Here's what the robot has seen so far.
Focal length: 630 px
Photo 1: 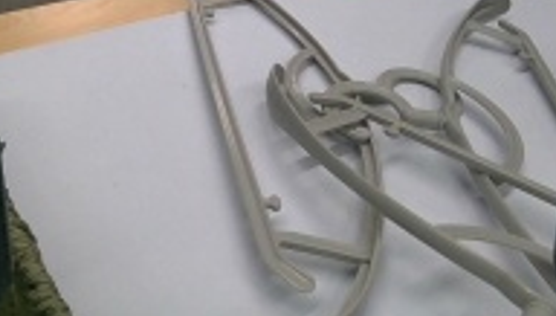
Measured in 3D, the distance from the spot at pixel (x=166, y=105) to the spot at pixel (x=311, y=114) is 98 mm.
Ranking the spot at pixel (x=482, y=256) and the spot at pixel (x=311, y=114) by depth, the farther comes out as the spot at pixel (x=311, y=114).
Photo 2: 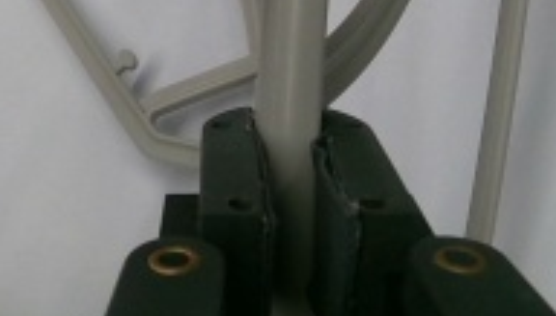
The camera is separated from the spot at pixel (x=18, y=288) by 251 mm.
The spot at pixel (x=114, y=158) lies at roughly 257 mm from the camera.
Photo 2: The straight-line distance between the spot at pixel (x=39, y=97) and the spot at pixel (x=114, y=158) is 54 mm.
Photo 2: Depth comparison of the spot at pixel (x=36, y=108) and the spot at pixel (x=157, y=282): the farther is the spot at pixel (x=36, y=108).
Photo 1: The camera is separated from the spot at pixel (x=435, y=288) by 338 mm.
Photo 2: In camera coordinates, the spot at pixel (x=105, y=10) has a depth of 282 mm.
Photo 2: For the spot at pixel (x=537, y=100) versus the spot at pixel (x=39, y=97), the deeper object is the spot at pixel (x=39, y=97).
